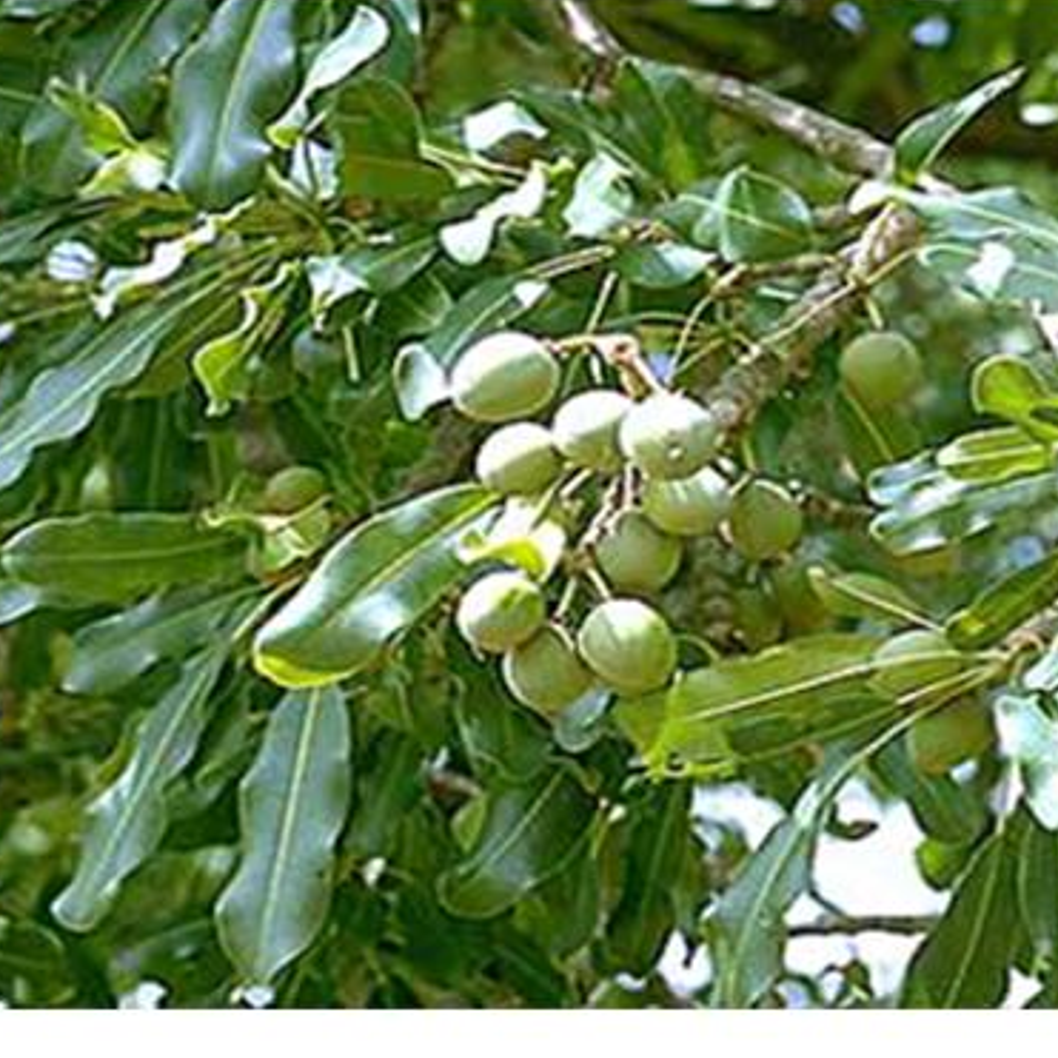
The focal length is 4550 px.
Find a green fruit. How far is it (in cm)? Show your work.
Position in the image: (503, 377)
Edges: (452, 392), (557, 363)
Size in the image = sqrt((557 - 452)^2 + (392 - 363)^2) = 109 px
Physical size: about 3.7 cm
Distance = focal length * physical size / size in the image = 4550 * 3.7 / 109 = 154.4 cm
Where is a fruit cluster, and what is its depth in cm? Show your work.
Position in the image: (617, 531)
Edges: (560, 346), (623, 697)
Size in the image = sqrt((623 - 560)^2 + (697 - 346)^2) = 357 px
Physical size: about 11.7 cm
Distance = focal length * physical size / size in the image = 4550 * 11.7 / 357 = 149.1 cm
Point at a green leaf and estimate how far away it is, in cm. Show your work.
Position in the image: (289, 834)
Edges: (255, 982), (320, 691)
Size in the image = sqrt((320 - 255)^2 + (982 - 691)^2) = 298 px
Physical size: about 10.7 cm
Distance = focal length * physical size / size in the image = 4550 * 10.7 / 298 = 163.4 cm
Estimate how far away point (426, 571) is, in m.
1.510
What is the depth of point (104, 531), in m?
1.703
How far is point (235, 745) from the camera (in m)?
1.779
